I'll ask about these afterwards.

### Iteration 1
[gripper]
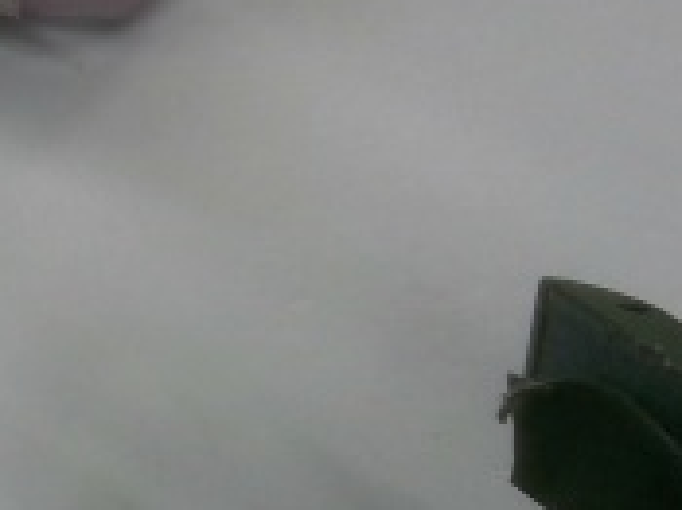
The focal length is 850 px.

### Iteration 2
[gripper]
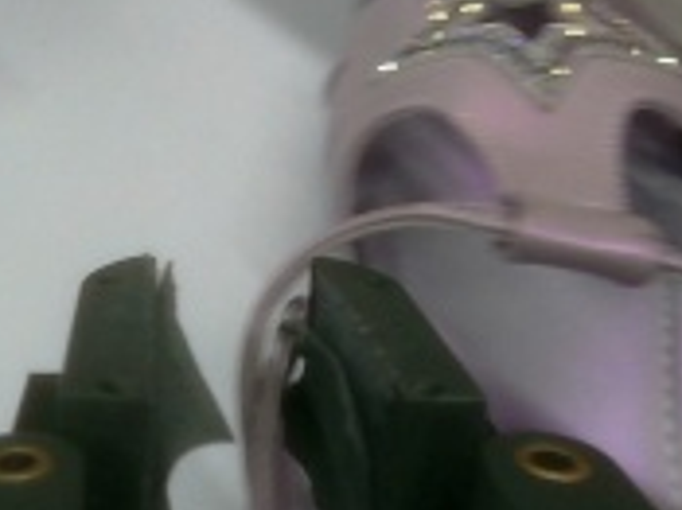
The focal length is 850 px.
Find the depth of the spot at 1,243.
Depth: 18.4 cm.
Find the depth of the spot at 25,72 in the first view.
17.4 cm, roughly.
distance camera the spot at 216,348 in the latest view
17.1 cm.
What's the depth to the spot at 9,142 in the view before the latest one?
The depth is 16.2 cm.
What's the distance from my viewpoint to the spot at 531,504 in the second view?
Maybe 7.0 cm.
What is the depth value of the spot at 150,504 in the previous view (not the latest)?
Looks like 12.7 cm.
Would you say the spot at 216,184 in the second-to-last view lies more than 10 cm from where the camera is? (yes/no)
Yes
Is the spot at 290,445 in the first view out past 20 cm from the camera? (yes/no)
No
